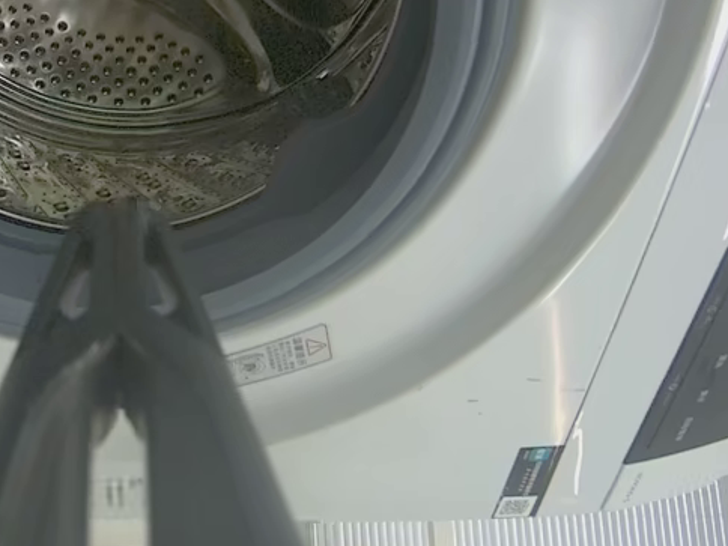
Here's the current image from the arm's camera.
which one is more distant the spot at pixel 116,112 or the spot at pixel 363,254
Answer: spot at pixel 116,112
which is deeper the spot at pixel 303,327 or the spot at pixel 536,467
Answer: spot at pixel 536,467
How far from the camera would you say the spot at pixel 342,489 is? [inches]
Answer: 18.2
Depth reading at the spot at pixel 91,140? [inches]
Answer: 27.5
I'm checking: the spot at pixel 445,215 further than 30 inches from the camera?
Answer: No
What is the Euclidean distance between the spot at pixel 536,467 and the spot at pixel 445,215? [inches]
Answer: 7.0
